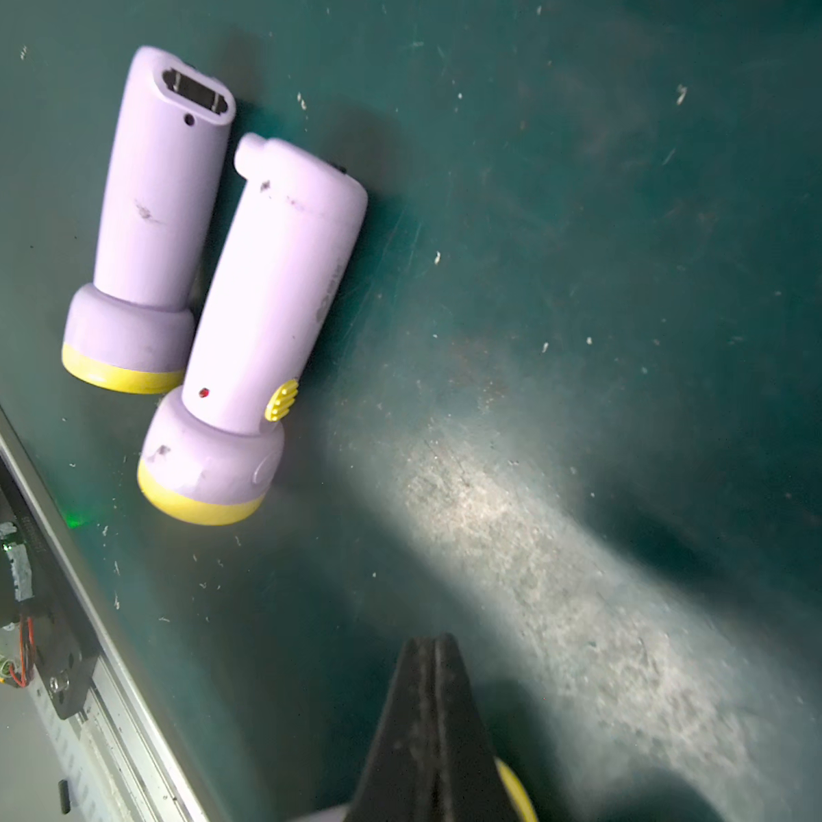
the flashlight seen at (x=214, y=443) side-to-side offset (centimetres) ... 7.2 left
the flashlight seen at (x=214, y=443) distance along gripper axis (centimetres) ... 7.0
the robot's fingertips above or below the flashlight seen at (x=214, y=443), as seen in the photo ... below
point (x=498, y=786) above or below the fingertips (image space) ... below
